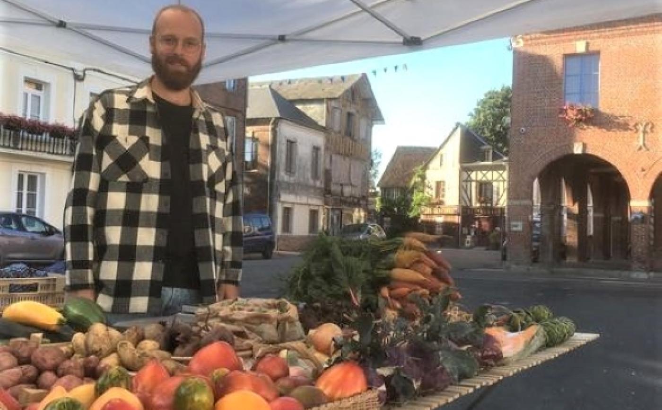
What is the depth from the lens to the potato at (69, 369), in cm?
184.6
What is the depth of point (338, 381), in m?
1.830
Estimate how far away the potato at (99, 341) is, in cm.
206.8
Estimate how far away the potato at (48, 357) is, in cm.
189.2
